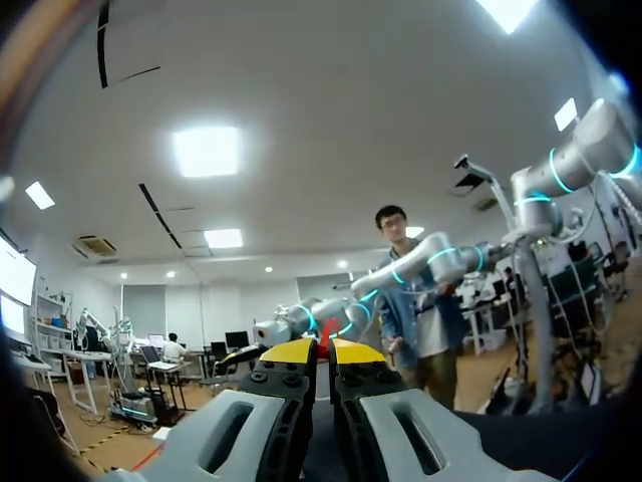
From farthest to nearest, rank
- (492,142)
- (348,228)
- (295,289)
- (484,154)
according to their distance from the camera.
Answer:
(295,289) > (348,228) > (484,154) > (492,142)

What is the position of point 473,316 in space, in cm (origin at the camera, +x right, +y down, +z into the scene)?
(239.0, 109.7, 269.9)

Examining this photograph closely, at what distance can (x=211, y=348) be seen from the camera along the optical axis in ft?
12.457

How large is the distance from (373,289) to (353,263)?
182.30 inches

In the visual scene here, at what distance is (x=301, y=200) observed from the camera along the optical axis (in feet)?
8.900

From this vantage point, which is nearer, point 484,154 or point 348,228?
point 484,154

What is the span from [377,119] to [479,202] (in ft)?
10.896

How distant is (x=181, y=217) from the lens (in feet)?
7.752

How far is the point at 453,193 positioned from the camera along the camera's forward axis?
3076mm

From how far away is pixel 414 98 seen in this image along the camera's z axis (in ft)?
4.549

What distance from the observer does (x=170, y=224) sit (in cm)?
242.5

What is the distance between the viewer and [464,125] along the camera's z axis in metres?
1.635

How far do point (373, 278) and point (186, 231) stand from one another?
295.5 cm

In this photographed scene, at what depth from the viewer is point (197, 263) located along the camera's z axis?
141.28 inches

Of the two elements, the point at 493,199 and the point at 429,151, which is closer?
the point at 429,151

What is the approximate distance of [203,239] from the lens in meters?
3.054

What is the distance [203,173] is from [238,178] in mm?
400

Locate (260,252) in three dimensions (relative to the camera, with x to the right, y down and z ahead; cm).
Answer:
(-128.2, 7.2, 402.4)

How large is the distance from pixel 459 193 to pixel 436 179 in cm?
85.4

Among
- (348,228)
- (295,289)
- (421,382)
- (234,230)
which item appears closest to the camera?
(421,382)

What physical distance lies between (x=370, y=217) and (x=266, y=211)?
5.722 feet

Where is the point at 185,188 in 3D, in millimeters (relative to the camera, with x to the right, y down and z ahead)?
(-1571, -676, 1925)

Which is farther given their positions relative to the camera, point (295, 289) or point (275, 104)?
point (295, 289)
